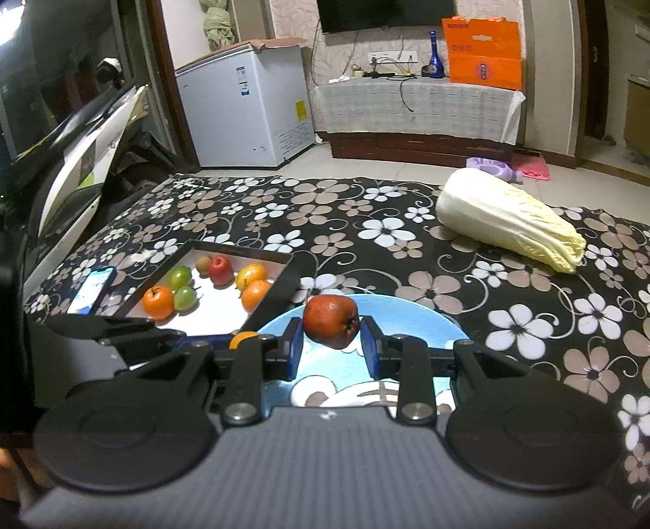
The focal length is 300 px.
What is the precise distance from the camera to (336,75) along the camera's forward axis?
77.77 inches

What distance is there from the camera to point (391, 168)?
173.2 cm

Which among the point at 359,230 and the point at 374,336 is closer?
the point at 374,336

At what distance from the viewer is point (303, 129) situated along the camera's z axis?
213.7 centimetres

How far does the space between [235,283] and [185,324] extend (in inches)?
3.22

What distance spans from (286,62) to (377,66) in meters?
0.633

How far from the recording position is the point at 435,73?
1.536 metres

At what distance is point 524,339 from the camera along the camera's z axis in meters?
0.235

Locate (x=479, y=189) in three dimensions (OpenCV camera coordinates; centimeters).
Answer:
(17.8, -7.3, 32.5)

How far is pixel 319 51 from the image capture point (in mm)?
1912

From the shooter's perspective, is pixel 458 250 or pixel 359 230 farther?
pixel 359 230

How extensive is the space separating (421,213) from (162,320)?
386 mm

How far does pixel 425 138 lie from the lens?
5.258ft

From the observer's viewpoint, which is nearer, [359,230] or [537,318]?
[537,318]

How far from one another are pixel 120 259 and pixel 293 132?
5.853ft

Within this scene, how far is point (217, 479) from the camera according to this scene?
0.037 meters

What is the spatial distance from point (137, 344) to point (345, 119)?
1.847 m

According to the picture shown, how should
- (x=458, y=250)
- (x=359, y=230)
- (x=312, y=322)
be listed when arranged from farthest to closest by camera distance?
1. (x=359, y=230)
2. (x=458, y=250)
3. (x=312, y=322)

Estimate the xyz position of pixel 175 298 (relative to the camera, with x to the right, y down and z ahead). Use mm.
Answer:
(-184, 57, 323)

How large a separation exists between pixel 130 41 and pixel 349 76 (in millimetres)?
1816

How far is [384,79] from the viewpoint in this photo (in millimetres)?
1620

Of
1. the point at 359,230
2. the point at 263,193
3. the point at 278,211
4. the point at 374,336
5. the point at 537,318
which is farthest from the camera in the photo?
the point at 263,193

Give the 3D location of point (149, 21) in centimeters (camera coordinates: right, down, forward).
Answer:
(-139.1, -176.3, 149.2)
